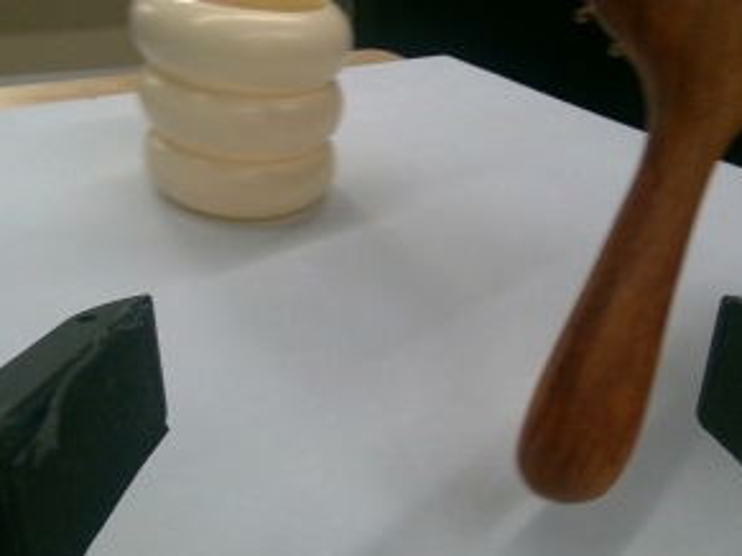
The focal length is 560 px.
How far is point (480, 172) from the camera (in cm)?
38.6
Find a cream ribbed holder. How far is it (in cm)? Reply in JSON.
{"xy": [246, 57], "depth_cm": 23.5}
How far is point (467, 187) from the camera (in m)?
0.364
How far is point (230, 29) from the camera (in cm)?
23.1
